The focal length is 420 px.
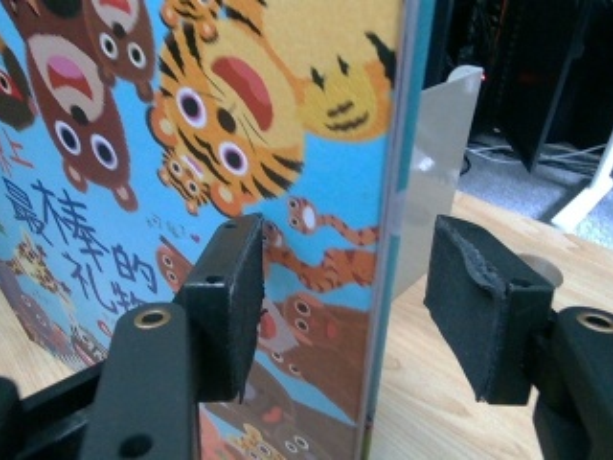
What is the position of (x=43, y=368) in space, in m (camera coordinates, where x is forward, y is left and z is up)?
(0.291, 0.187, -0.098)

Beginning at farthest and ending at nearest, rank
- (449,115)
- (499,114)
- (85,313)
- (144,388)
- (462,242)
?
(499,114) → (449,115) → (85,313) → (462,242) → (144,388)

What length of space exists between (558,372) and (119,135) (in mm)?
113

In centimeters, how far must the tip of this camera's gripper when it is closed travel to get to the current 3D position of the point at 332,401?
4.6

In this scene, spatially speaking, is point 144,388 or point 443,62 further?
point 443,62

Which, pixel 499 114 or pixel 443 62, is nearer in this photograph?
pixel 443 62

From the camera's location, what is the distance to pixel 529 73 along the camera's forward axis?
63.54 inches

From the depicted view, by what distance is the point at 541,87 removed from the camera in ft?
4.98

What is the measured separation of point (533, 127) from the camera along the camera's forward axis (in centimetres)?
156.3

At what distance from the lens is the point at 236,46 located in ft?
0.29

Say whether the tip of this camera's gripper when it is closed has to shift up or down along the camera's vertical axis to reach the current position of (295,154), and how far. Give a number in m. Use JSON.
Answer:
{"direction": "up", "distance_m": 0.025}

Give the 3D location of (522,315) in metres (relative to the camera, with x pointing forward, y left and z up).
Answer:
(0.072, -0.038, -0.015)

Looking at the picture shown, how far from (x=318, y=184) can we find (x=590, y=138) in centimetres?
200.0

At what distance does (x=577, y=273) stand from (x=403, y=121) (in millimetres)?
364

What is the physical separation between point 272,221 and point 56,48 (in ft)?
0.23

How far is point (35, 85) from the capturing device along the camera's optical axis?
12.6 centimetres

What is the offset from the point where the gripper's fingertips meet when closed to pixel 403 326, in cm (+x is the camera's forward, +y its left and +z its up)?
(20.5, -6.5, -6.5)

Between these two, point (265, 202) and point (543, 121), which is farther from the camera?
point (543, 121)

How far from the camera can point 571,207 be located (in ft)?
4.90

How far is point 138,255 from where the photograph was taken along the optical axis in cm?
15.1

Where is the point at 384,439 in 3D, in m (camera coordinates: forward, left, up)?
(0.246, -0.046, -0.125)

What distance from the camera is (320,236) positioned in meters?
0.10

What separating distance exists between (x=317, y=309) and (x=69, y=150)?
98 millimetres

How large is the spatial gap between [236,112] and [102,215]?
0.08m

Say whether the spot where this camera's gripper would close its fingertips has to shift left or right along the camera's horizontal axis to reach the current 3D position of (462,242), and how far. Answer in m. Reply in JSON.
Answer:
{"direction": "right", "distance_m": 0.025}

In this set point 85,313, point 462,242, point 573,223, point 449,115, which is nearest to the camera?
point 462,242

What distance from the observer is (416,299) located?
0.34 meters
